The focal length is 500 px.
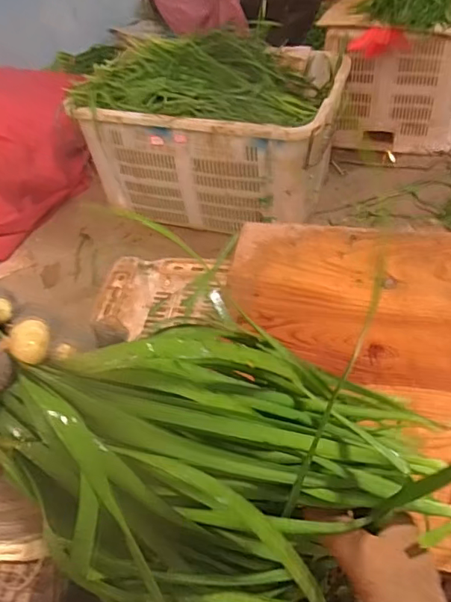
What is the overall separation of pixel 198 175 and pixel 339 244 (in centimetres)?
68.6

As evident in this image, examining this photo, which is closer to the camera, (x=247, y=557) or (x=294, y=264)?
(x=247, y=557)

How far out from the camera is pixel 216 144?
123.2cm

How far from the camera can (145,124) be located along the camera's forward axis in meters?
1.226

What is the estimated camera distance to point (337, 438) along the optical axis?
286 mm

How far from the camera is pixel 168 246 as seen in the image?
1.354 metres

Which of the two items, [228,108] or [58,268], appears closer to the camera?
[228,108]

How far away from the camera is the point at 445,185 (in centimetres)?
156.8

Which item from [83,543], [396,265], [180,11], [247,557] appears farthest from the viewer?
[180,11]

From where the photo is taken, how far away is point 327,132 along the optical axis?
1222mm

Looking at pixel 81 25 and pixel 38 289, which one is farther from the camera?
pixel 81 25

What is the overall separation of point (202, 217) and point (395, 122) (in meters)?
0.748

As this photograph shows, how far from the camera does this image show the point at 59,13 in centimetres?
240.4

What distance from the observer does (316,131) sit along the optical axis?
112.9 cm

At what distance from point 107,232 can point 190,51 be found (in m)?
0.577

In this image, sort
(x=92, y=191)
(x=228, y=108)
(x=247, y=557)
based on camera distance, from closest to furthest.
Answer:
1. (x=247, y=557)
2. (x=228, y=108)
3. (x=92, y=191)

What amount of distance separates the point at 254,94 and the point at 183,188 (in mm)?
310

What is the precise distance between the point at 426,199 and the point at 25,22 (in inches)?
78.29

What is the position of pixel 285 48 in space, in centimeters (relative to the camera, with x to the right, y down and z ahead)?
(16.5, -69.2, 137.3)

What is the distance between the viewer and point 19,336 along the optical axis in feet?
0.703

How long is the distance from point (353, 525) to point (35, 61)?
2.678 metres

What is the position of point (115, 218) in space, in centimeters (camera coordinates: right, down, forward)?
(-33.0, -24.6, 151.1)

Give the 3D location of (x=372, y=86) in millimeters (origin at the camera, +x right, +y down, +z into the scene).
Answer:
(474, -688, 1601)
